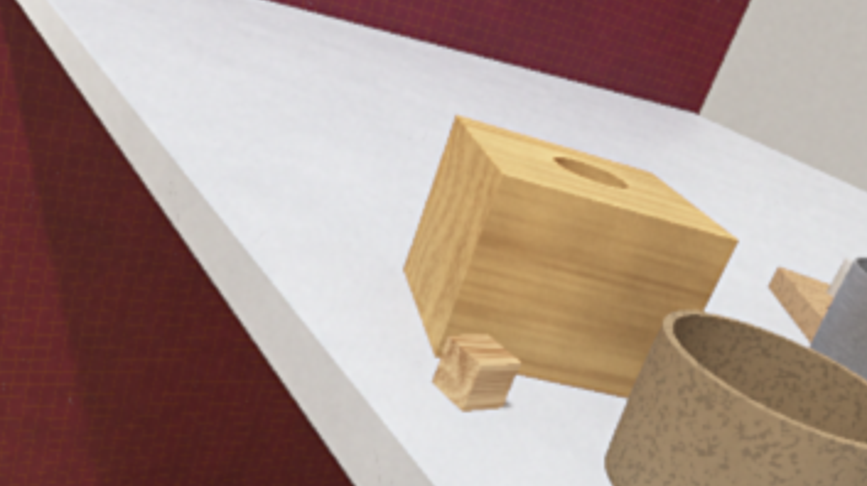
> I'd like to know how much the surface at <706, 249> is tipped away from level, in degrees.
90
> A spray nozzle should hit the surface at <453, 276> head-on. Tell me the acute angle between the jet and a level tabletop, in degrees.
1
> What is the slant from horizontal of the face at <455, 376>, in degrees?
90
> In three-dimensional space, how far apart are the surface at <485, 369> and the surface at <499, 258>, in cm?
4
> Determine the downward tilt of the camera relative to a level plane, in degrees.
18
